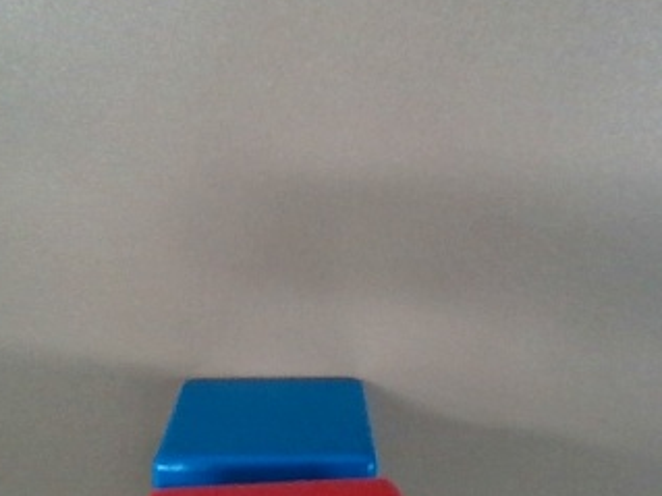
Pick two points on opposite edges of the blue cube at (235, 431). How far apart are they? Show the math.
Real span: about 4.8 cm
Opposite edges: (164, 435), (369, 424)
Span in pixels = sqrt((369 - 164)^2 + (435 - 424)^2) = 205 px
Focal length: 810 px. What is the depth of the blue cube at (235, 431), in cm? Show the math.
Depth = focal length * real span / span in pixels = 810 * 4.8 / 205 = 19.0 cm
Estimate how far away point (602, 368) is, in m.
0.223
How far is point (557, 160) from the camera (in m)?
0.208
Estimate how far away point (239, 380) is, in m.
0.218
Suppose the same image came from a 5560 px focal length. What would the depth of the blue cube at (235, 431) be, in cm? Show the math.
Depth = focal length * real span / span in pixels = 5560 * 4.8 / 205 = 130.2 cm
